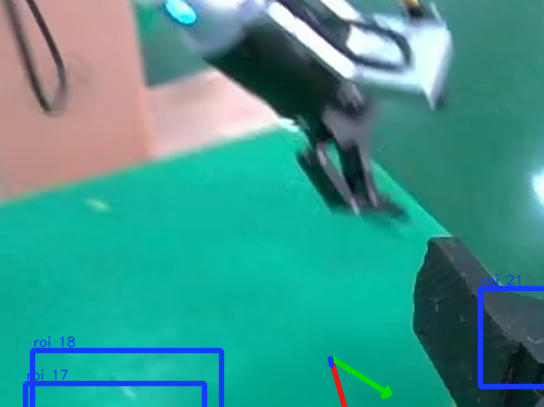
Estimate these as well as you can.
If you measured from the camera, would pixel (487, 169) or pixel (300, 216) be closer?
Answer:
pixel (300, 216)
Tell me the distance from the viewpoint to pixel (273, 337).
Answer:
60.5 centimetres
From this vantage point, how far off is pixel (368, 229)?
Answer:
71.2 centimetres
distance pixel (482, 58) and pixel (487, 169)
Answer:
41.7 centimetres
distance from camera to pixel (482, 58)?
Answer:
180.8 centimetres
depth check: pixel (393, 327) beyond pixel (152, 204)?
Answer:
no
